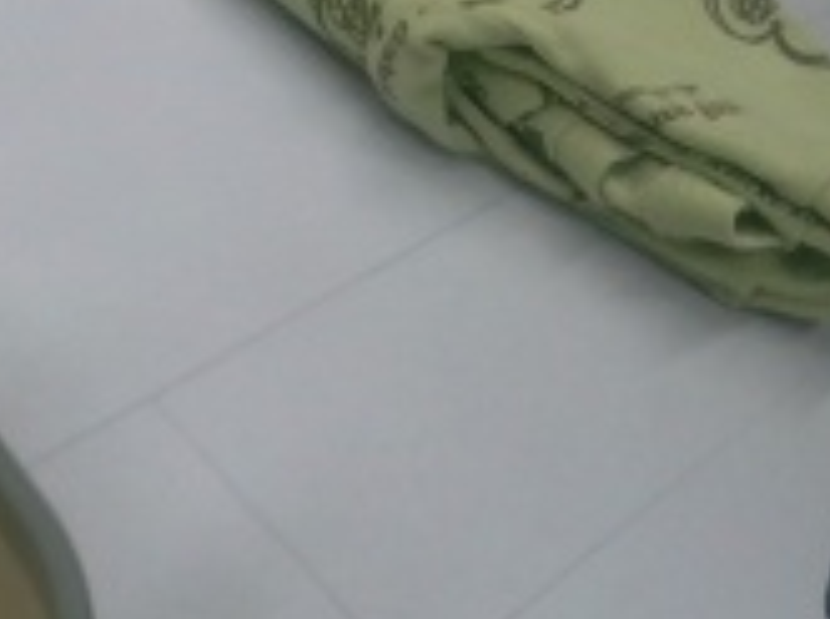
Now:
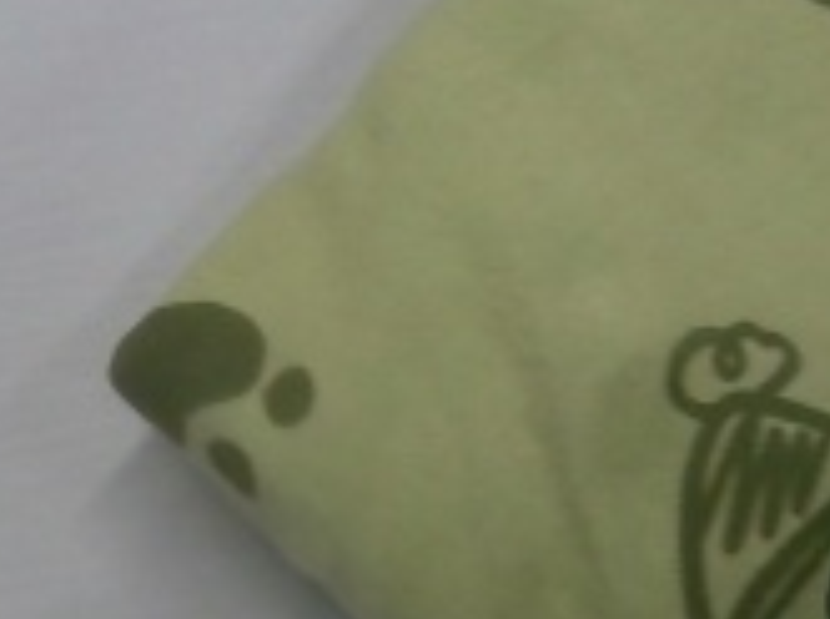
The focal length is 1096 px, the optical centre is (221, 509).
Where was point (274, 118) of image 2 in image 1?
out of view
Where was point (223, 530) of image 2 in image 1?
out of view
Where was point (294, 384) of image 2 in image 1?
out of view
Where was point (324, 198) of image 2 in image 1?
out of view
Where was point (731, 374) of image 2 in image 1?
out of view
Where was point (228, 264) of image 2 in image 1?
out of view
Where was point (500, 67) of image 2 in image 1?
out of view
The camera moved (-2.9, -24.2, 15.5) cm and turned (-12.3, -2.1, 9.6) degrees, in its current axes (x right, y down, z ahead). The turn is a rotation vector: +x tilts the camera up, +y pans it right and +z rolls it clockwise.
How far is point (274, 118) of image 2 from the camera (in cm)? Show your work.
Same point in image 1: out of view, so can't triangulate
Estimated depth ≈ 17.5 cm
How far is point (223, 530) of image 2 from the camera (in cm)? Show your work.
Same point in image 1: out of view, so can't triangulate
Estimated depth ≈ 15.2 cm
